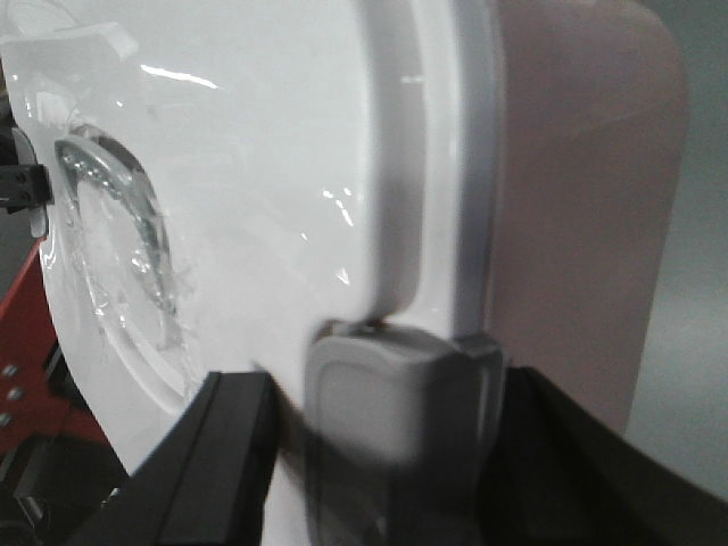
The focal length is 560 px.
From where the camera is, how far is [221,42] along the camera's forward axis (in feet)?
0.34

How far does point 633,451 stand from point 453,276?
3.5 centimetres

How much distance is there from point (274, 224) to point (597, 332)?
76mm

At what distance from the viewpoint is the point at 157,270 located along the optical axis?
0.516 ft

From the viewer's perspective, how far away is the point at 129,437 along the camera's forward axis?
24.1 centimetres

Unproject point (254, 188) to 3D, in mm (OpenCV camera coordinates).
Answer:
(-21, -12, 107)

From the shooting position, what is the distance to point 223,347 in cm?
12.8

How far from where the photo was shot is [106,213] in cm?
17.9

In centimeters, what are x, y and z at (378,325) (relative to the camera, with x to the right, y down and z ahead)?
(0.2, 1.2, 9.0)

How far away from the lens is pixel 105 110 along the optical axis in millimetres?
153

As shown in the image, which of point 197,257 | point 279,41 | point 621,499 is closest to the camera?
point 621,499

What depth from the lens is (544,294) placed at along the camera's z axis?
104 mm

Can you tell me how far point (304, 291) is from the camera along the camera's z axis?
0.326 ft

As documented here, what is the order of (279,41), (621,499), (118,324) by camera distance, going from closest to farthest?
(621,499), (279,41), (118,324)

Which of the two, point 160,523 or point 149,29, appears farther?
point 149,29

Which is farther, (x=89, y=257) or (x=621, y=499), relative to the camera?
(x=89, y=257)

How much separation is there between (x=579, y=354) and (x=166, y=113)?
0.338ft

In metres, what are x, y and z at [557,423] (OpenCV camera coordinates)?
(0.029, 0.026, 0.086)

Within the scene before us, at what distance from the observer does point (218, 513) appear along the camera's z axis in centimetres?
7.1

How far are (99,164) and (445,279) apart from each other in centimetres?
12.5

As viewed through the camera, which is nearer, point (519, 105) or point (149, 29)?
point (519, 105)

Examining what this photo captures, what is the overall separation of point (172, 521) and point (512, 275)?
2.42 inches
